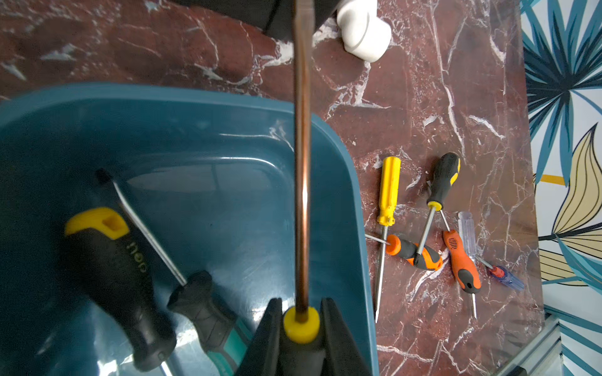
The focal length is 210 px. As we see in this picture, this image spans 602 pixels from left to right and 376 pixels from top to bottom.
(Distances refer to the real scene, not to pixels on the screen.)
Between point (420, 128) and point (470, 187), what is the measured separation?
13.7 centimetres

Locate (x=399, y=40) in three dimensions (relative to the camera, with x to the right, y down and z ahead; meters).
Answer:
(0.123, -0.170, 0.261)

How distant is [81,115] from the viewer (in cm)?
8.3

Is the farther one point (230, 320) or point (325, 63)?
point (325, 63)

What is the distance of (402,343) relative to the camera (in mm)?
238

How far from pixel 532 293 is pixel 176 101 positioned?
2.124 feet

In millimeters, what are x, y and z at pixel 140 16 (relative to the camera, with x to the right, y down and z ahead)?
(-105, -105, 138)

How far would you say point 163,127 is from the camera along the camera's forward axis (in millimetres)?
110

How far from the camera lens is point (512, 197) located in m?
0.393

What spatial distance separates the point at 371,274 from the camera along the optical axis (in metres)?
0.223

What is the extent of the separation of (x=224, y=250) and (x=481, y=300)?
15.51 inches

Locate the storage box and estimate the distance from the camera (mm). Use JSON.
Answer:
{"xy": [195, 130], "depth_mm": 120}

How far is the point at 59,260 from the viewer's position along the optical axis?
10.2 cm

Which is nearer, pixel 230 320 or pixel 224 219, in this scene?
pixel 230 320

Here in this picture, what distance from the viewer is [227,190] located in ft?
0.504

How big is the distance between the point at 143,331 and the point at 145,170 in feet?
0.279

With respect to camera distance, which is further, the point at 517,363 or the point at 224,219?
the point at 517,363

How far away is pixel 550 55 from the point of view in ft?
1.523
